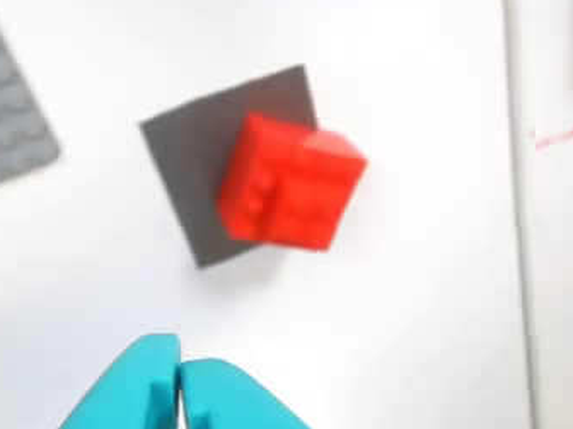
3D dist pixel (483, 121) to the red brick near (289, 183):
0.07m.
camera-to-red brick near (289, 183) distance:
0.15m.
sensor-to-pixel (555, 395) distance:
0.26m.
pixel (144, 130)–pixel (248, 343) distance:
0.09m.
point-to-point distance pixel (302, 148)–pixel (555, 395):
0.18m.
